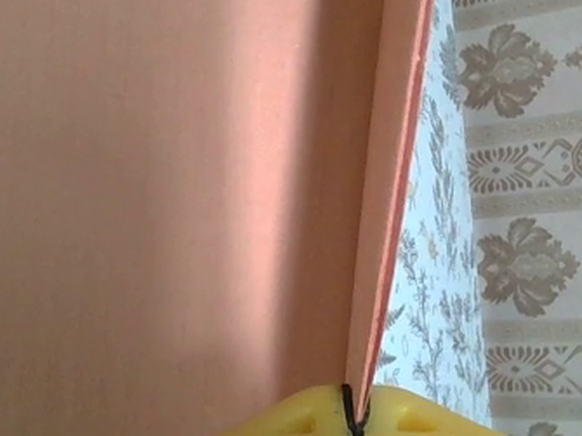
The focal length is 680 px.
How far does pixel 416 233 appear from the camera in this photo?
1.217 feet

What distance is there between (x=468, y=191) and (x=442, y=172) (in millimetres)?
49

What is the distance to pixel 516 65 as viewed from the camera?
473mm

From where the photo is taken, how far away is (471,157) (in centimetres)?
49.2

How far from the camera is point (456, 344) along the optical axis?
0.41 metres

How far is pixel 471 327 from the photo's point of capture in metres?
0.43

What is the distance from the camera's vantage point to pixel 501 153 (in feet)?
1.57

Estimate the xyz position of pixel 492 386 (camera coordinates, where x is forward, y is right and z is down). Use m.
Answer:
(0.485, 0.145, 0.120)

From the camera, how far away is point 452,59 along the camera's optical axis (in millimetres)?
448

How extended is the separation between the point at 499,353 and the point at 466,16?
249 mm

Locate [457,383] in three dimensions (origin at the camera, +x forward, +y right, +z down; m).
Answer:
(0.403, 0.099, 0.098)

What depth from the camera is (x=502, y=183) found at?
479 millimetres

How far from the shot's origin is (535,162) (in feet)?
1.53

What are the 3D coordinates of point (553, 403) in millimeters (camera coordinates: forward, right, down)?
(462, 180, 128)
